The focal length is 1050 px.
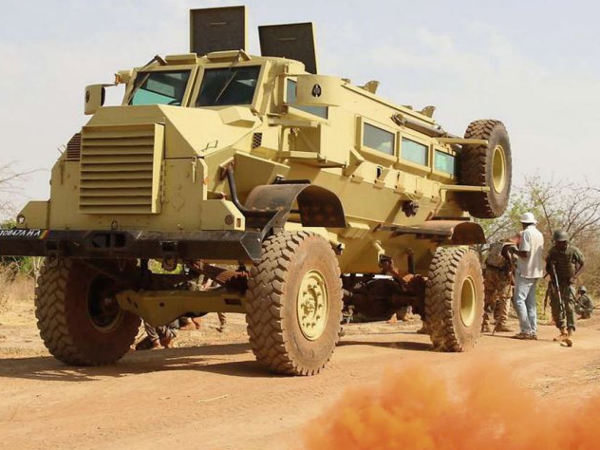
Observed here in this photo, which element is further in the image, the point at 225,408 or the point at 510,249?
the point at 510,249

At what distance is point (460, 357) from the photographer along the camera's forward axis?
1115cm

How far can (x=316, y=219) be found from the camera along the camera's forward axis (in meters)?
10.5

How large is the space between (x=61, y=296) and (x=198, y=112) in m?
2.07

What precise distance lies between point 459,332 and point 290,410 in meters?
4.90

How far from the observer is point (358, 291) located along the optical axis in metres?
12.5

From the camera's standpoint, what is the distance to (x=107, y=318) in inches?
409

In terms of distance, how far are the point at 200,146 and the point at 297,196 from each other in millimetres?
1120

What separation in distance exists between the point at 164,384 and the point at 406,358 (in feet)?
11.5

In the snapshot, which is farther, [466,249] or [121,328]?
[466,249]

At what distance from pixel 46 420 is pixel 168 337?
233 inches

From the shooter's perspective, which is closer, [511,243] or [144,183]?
[144,183]

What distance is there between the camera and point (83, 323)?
993cm

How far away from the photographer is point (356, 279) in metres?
12.9

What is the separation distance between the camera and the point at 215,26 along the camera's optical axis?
465 inches

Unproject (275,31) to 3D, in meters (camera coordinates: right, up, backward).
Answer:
(-0.28, 2.24, -12.28)

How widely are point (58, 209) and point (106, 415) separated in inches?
114

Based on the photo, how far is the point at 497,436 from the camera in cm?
485

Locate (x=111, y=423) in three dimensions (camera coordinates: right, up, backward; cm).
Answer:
(-122, -129, -698)

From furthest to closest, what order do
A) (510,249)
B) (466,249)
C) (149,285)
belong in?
(510,249), (466,249), (149,285)

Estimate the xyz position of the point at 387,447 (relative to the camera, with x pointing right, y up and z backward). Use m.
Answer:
(0.41, -1.04, -4.90)

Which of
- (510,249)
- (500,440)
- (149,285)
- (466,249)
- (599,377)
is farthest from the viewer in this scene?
(510,249)

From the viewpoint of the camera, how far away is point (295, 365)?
9.05m
